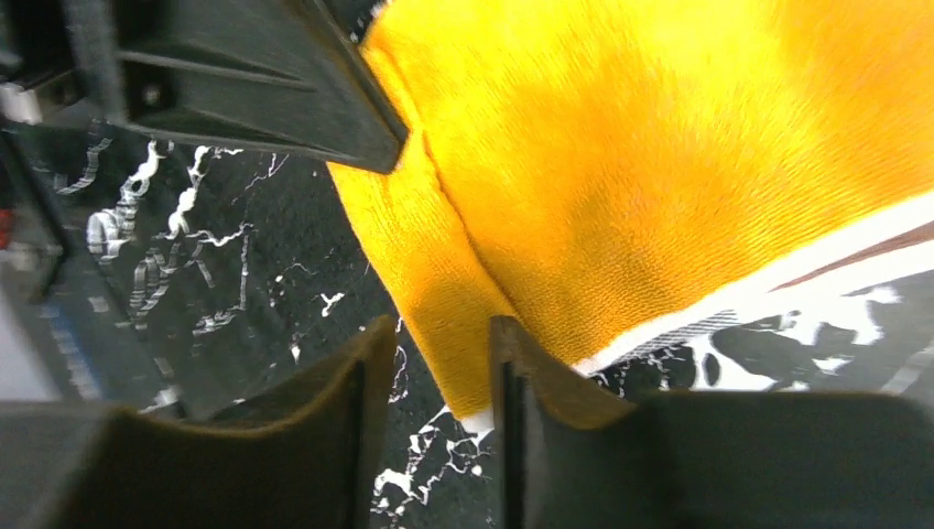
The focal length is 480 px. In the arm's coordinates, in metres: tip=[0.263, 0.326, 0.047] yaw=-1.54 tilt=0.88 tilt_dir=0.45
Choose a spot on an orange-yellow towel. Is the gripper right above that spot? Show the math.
Orange-yellow towel: at (670, 149)
Spot straight below the gripper: (450, 320)
Error right in the image ≈ 0.065 m
Error up in the image ≈ 0.050 m
Image right, in the arm's axes = (cos(yaw), sin(yaw)) = (cos(-1.54), sin(-1.54)) = (0.031, -1.000)
Image up, in the arm's axes = (-sin(yaw), cos(yaw)) = (1.000, 0.031)
Move = error right × image right + error up × image up = 0.065 × (0.031, -1.000) + 0.050 × (1.000, 0.031) = (0.052, -0.063) m
New position = tip + move = (0.263, 0.326) + (0.052, -0.063) = (0.315, 0.263) m
Length of the move = √(0.052² + (-0.063)²) = 0.082 m
Lined up (within 0.02 m)? 0.082 ≥ 0.02, so no
